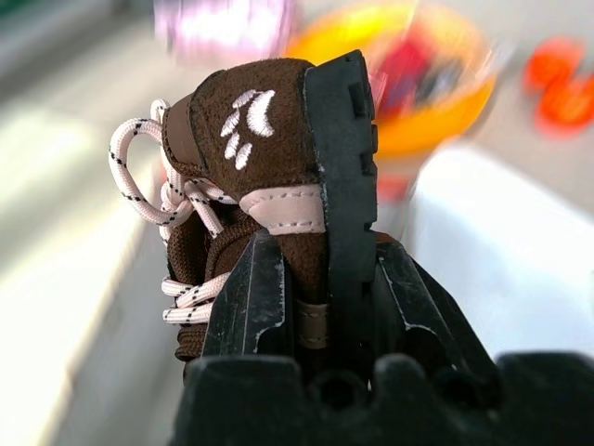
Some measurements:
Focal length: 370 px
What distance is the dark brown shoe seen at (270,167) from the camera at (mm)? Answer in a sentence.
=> The range from the camera to the dark brown shoe seen at (270,167) is 75 millimetres.
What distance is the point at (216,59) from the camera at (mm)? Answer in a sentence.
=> The range from the camera to the point at (216,59) is 401 millimetres.
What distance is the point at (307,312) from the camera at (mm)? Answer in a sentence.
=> The range from the camera to the point at (307,312) is 77 millimetres.
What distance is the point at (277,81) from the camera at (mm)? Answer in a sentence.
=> The range from the camera to the point at (277,81) is 77 millimetres.
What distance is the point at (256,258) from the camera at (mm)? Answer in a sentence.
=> The range from the camera to the point at (256,258) is 76 millimetres.
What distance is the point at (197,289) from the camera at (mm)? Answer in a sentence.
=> The range from the camera to the point at (197,289) is 118 millimetres.
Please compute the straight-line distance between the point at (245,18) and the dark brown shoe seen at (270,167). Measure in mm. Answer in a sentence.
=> A straight line from the point at (245,18) to the dark brown shoe seen at (270,167) would be 355 millimetres long.
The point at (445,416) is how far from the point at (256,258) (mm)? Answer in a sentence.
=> Measured in 3D, the distance from the point at (256,258) to the point at (445,416) is 43 millimetres.
